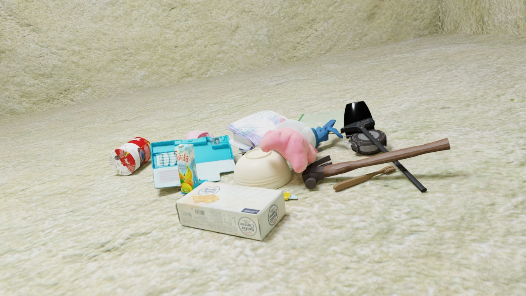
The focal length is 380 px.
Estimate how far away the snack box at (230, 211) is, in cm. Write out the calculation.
Edges: (176, 203), (284, 215)
Real size ≈ 22.6 cm
Size in the image = √((284 − 176)² + (215 − 203)²) = 109 px
Depth = focal length × real size ÷ size in the image = 380 × 22.6 ÷ 109 = 78.8 cm
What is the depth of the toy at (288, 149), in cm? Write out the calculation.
Edges: (267, 131), (313, 161)
Real size ≈ 13.9 cm
Size in the image = √((313 − 267)² + (161 − 131)²) = 55 px
Depth = focal length × real size ÷ size in the image = 380 × 13.9 ÷ 55 = 96.0 cm
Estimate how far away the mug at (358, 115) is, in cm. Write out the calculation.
Edges: (348, 103), (348, 138)
Real size ≈ 10.2 cm
Size in the image = 138 − 103 = 35 px
Depth = focal length × real size ÷ size in the image = 380 × 10.2 ÷ 35 = 110.7 cm
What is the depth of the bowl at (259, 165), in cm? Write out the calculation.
Edges: (233, 172), (291, 172)
Real size ≈ 14.6 cm
Size in the image = 291 − 233 = 58 px
Depth = focal length × real size ÷ size in the image = 380 × 14.6 ÷ 58 = 95.7 cm
